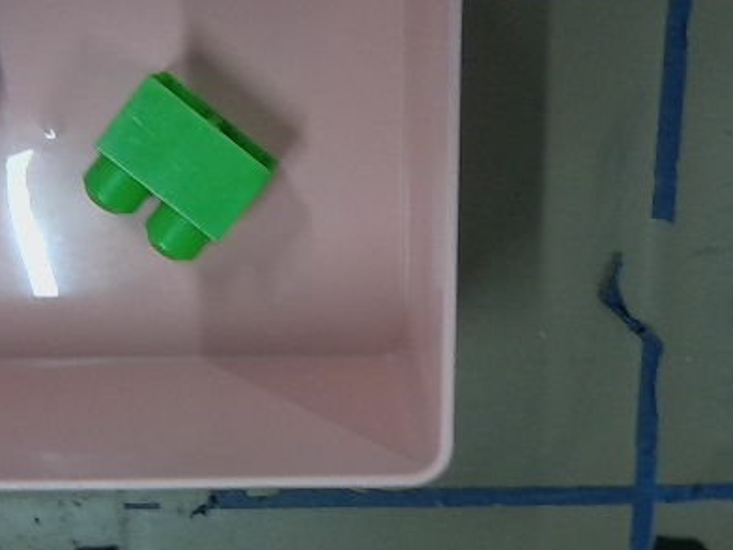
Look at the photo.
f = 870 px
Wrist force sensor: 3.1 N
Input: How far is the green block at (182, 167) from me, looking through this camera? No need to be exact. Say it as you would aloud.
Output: three hundred forty-two millimetres
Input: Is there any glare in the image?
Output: Yes, a bright reflection at the left.
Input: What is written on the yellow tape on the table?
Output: The tape is blue, with no visible writing.
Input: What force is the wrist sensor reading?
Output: 3.1 N
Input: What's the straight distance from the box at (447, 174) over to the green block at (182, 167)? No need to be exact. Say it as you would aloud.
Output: one hundred eighteen millimetres
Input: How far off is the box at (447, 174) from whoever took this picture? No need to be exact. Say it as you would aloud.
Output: two hundred eighty millimetres
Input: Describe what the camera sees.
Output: A toy building block lies on its side in a smooth plastic container, part of which is out of view. The container sits on a dull grey-green surface marked with strips of tape, one of which is torn and curled.
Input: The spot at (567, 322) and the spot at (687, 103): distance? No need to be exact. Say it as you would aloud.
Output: one hundred eight millimetres
